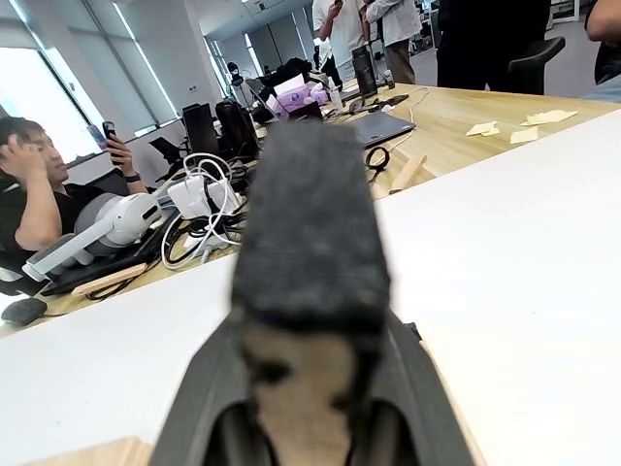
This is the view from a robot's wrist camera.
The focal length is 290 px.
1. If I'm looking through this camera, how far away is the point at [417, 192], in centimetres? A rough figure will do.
43
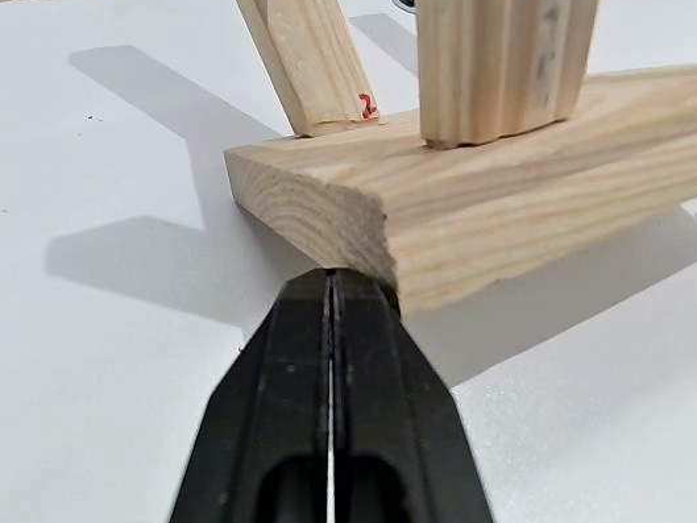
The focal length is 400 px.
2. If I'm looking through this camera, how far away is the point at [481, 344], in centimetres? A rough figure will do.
16
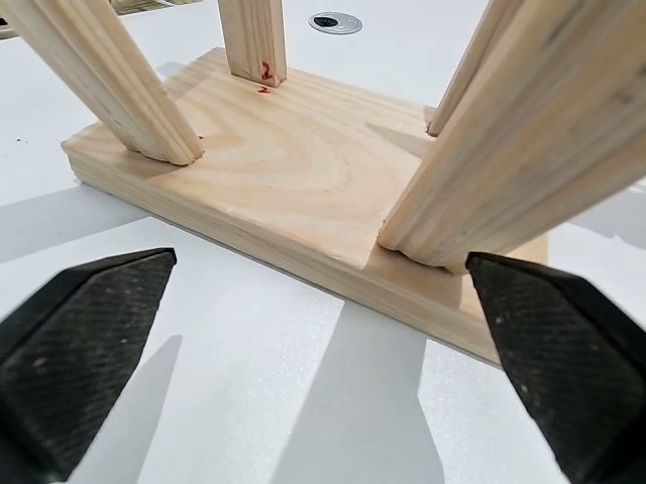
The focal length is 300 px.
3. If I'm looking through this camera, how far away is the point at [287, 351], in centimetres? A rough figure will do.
13
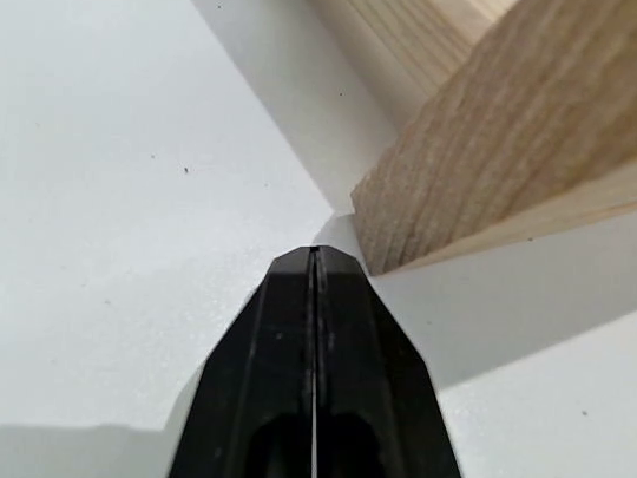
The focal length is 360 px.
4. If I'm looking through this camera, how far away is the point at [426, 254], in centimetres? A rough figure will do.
8
